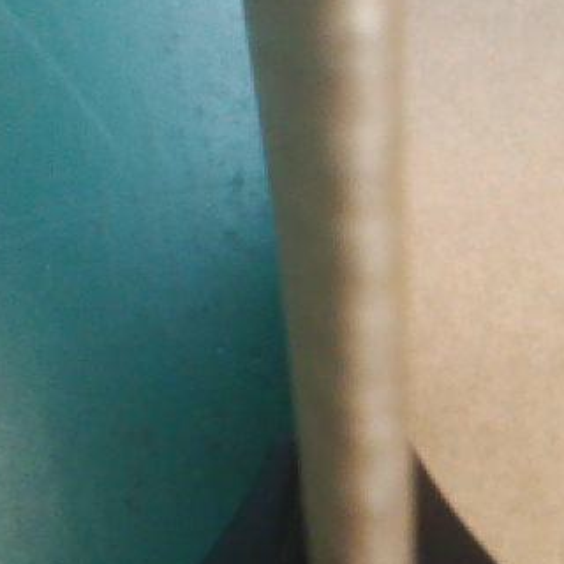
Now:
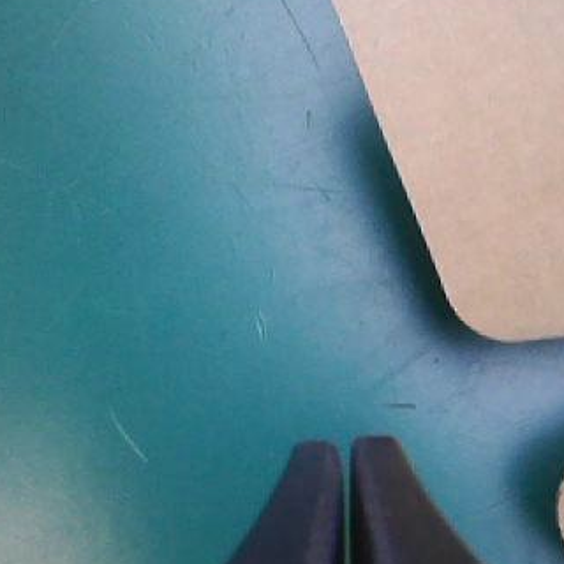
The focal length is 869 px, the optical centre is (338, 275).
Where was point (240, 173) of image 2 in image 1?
out of view
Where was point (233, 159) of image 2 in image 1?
out of view
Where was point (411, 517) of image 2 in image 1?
on the gripper
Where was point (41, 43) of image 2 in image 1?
out of view
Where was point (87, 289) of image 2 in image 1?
out of view
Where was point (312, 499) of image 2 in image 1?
on the gripper
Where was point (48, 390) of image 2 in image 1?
out of view
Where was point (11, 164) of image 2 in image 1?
out of view
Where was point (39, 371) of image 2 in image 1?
out of view
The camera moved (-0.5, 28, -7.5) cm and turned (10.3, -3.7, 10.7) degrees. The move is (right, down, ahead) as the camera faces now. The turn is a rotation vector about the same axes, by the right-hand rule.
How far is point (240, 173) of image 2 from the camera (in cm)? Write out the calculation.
In image 1: out of view, so can't triangulate
Depth ≈ 27.8 cm
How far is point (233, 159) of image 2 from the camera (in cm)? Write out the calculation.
In image 1: out of view, so can't triangulate
Depth ≈ 27.8 cm
